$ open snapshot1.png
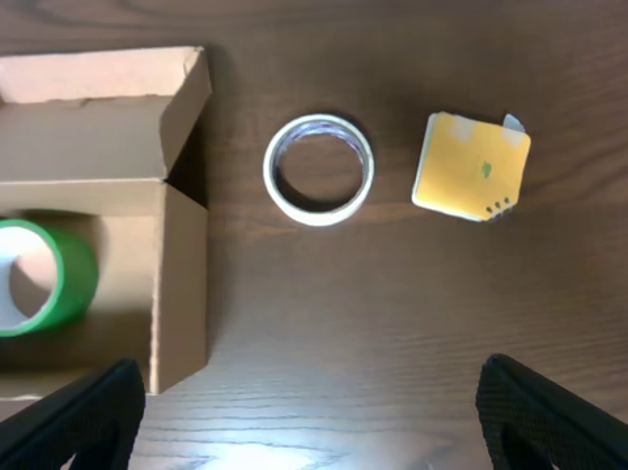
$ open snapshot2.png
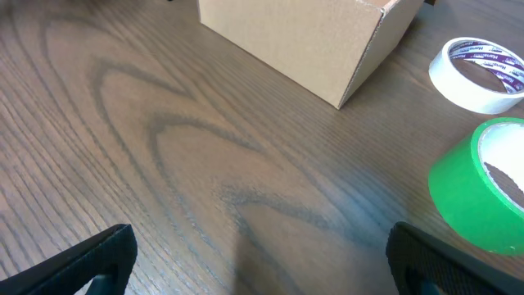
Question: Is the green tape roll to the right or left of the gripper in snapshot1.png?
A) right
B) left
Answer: B

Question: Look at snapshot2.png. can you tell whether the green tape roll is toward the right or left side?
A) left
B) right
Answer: B

